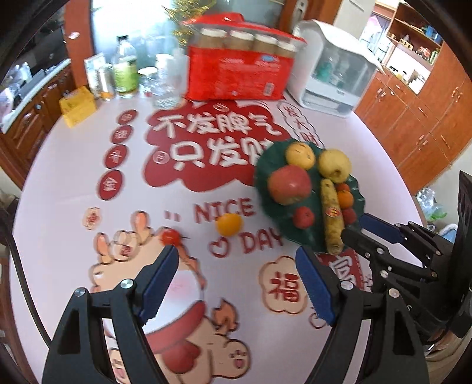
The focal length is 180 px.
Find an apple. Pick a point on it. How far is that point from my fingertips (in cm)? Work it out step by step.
Where the fingertips would meet: pixel (234, 247), depth: about 13.1 cm
Apple: pixel (289, 184), depth: about 24.9 cm
Forward = object depth - fingertip depth = 24.9 - 13.1 = 11.8 cm
Right of the fingertips: about 7.7 cm
Down from the fingertips: about -5.7 cm
Total distance = sqrt(forward^2 + right^2 + down^2) = sqrt(11.8^2 + 7.7^2 + (-5.7)^2) = 15.2 cm
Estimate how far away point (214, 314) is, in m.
0.20
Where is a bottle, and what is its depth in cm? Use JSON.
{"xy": [125, 69], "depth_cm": 31.7}
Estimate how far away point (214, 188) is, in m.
0.29
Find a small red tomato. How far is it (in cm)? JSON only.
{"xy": [303, 218], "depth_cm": 25.8}
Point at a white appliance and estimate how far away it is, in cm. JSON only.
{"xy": [333, 71], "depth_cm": 37.4}
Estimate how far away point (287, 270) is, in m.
0.24
